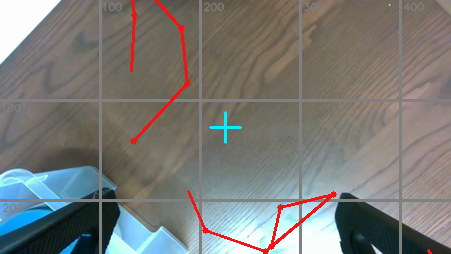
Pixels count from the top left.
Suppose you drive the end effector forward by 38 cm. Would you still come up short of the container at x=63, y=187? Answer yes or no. No.
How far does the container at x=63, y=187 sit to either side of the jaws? 21.9 cm to the left.
